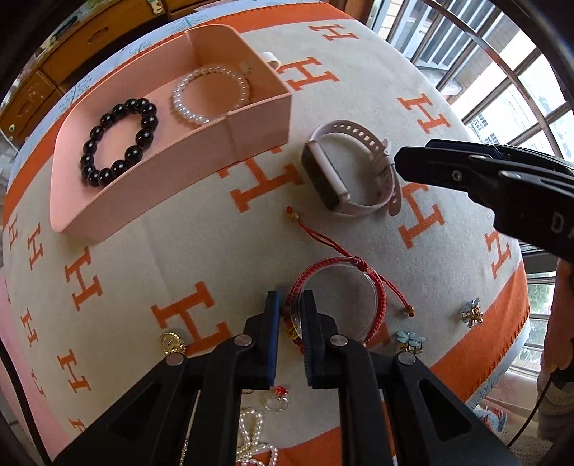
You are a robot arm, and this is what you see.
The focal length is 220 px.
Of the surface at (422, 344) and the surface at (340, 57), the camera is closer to the surface at (422, 344).
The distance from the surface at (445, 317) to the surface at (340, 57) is 25.5 centimeters.
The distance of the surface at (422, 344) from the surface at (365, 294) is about 6.2 centimeters.
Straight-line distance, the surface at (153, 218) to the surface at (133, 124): 9.9 centimeters.
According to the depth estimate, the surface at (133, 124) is 14.0 centimeters from the camera.
